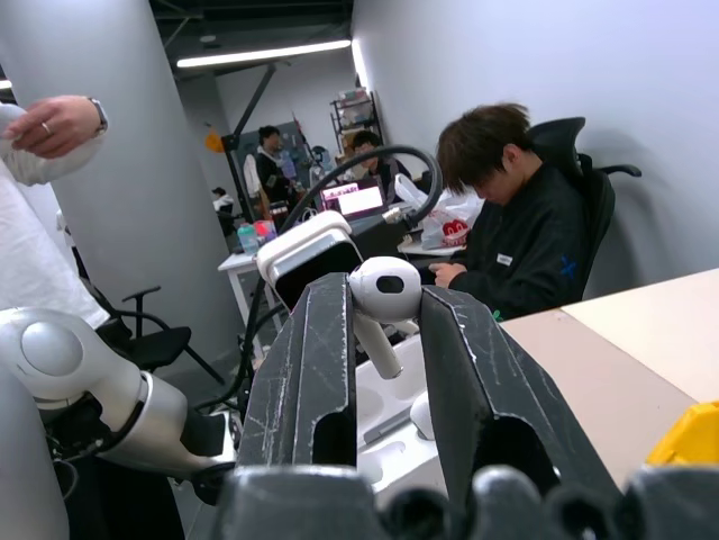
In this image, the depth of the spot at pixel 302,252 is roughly 20 centimeters.
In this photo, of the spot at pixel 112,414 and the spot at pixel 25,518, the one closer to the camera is the spot at pixel 25,518.
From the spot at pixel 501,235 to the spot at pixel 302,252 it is 101 centimeters.
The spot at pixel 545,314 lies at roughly 73 centimeters from the camera.
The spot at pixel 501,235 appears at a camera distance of 112 centimeters.
